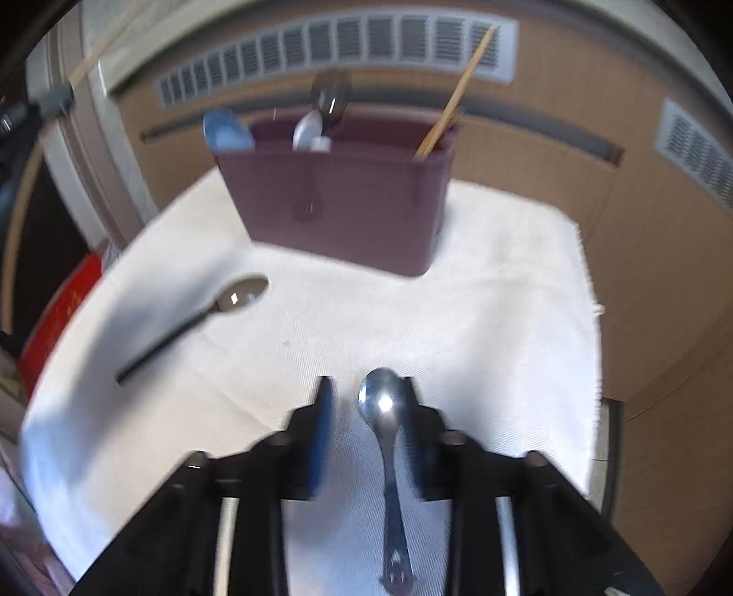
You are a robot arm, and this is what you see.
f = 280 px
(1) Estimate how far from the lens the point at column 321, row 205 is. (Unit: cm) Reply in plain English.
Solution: Its depth is about 17.0 centimeters.
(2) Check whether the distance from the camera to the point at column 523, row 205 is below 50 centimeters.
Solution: Yep
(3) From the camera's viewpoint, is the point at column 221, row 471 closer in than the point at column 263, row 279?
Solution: Yep
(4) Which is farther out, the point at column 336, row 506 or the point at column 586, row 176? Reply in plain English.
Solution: My answer is the point at column 586, row 176.
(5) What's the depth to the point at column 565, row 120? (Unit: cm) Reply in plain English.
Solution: Its depth is about 17.7 centimeters.
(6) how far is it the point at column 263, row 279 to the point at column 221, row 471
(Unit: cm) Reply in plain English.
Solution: I get 16.0 centimeters.
